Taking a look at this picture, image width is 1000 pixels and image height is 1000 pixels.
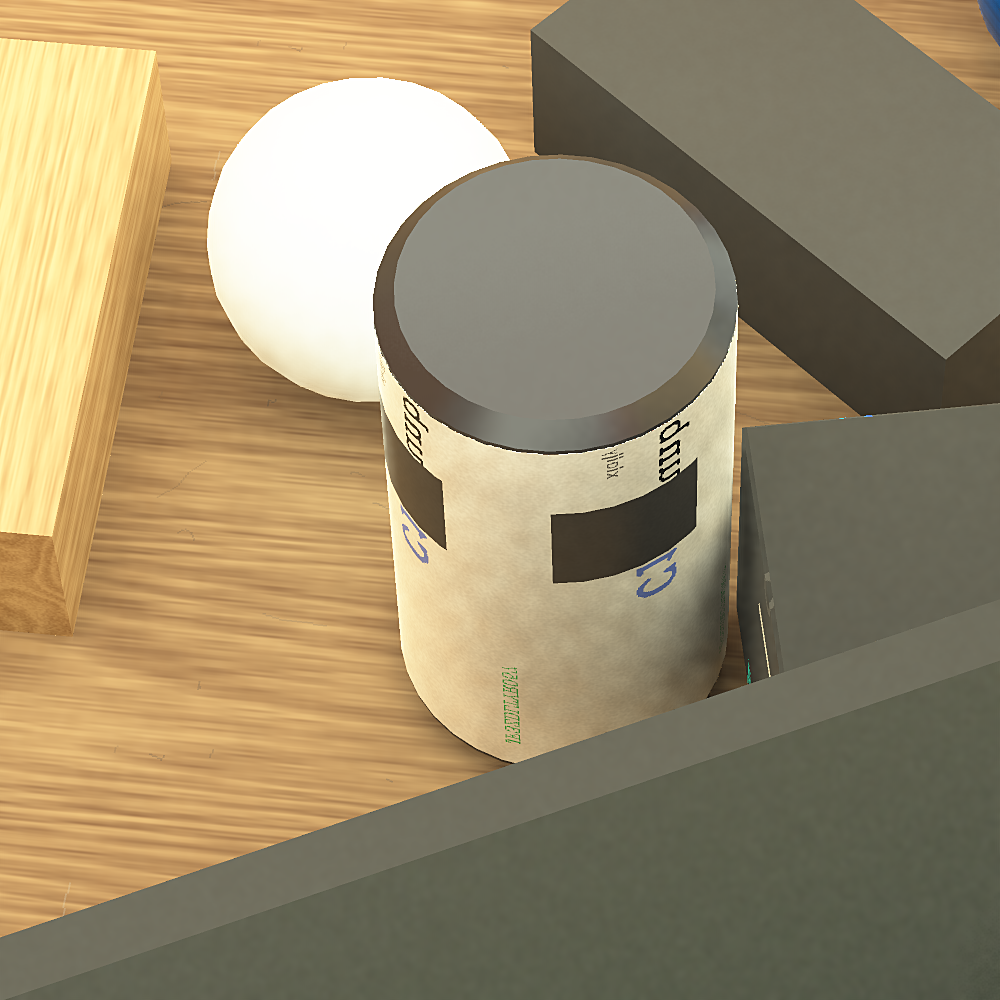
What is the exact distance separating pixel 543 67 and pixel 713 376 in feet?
0.55

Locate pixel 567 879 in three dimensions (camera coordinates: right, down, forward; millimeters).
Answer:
(11, 60, 708)

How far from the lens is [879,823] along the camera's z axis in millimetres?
732

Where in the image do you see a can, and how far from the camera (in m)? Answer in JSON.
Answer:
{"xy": [558, 450], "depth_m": 0.787}

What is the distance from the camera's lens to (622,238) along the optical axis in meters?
0.81

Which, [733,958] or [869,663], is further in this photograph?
[733,958]

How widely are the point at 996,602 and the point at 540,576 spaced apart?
136 millimetres

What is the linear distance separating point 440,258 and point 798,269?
0.13 metres

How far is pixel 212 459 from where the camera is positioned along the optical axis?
3.053 feet

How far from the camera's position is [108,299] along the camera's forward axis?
913 millimetres

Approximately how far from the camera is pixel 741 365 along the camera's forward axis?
3.084ft

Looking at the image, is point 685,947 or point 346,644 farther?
point 346,644

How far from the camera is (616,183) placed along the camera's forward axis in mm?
814

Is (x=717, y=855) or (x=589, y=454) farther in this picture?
(x=589, y=454)

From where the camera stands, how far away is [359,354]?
2.941 feet

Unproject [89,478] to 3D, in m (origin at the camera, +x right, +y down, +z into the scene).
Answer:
(-0.084, -0.004, 0.910)

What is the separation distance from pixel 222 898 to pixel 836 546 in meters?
0.20

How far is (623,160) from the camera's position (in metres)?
0.94
